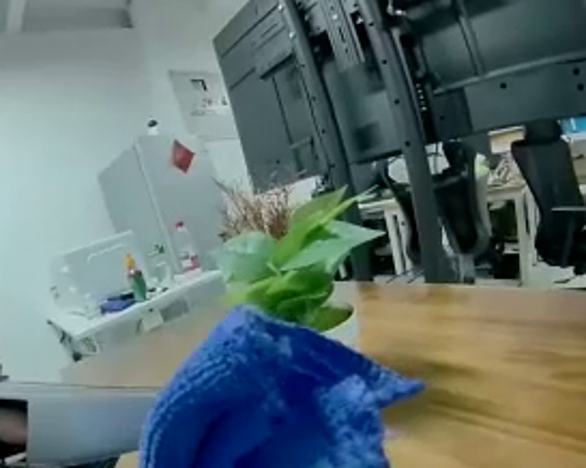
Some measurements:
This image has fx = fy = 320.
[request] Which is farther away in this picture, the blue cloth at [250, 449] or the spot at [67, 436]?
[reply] The spot at [67, 436]
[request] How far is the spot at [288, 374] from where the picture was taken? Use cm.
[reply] 7.3cm
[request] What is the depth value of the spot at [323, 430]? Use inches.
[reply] 2.7in
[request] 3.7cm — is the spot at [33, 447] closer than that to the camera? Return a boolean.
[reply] False
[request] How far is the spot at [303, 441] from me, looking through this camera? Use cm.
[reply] 6.8cm
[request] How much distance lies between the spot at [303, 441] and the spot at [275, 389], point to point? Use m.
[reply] 0.015m
